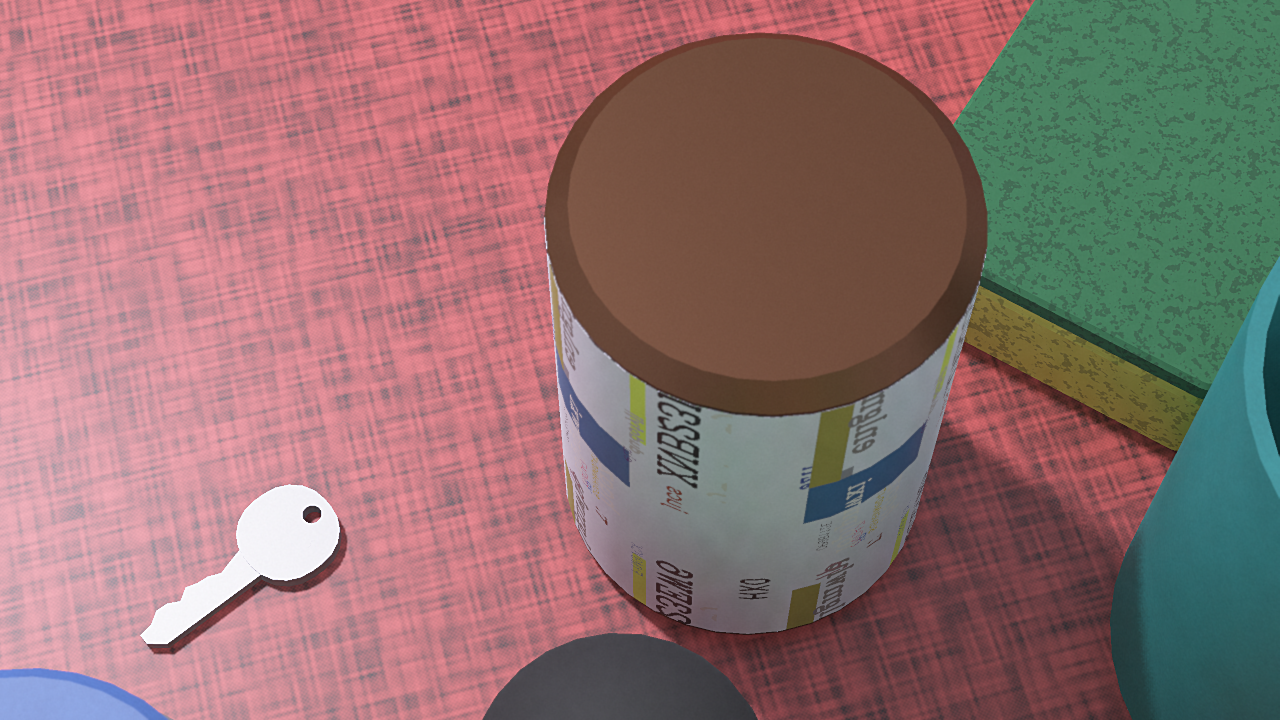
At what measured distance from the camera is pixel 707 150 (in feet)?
1.208

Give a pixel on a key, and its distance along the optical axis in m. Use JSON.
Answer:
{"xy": [259, 557], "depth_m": 0.450}

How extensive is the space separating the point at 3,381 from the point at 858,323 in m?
0.209

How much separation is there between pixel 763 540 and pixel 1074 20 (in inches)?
5.91

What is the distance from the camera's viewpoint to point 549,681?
1.275 ft

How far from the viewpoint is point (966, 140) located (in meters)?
0.462

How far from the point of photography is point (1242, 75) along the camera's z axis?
18.46 inches

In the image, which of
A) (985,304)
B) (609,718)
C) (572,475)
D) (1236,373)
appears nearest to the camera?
(1236,373)

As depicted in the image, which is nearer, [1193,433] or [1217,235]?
[1193,433]

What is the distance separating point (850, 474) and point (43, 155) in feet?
0.718

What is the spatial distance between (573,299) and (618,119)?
3.4cm

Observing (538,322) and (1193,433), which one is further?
(538,322)

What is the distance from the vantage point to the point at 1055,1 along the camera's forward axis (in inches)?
18.81

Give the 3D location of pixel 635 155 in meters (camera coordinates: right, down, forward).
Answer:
(-0.001, -0.034, 0.368)

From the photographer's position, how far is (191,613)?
0.445 metres

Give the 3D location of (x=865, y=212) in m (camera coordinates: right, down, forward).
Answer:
(0.037, -0.024, 0.363)

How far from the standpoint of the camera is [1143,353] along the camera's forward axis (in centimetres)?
43.9

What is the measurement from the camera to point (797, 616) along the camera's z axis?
1.429ft
